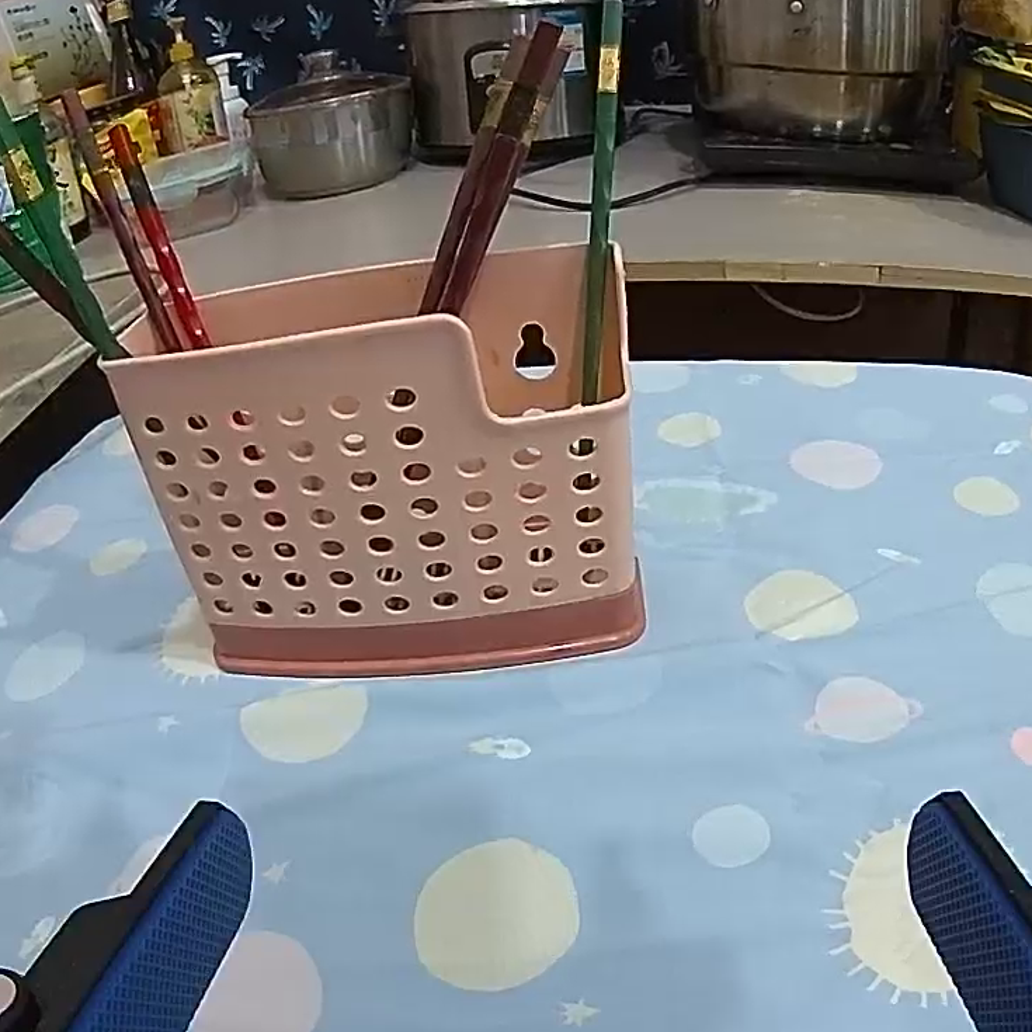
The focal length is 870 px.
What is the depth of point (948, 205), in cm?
71.3
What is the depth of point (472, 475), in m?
0.294
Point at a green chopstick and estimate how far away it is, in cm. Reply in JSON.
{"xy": [611, 9], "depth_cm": 27.0}
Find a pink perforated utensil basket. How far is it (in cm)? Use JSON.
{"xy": [384, 490], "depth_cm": 29.4}
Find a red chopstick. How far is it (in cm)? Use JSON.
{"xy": [150, 218], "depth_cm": 29.0}
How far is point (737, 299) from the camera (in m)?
0.647
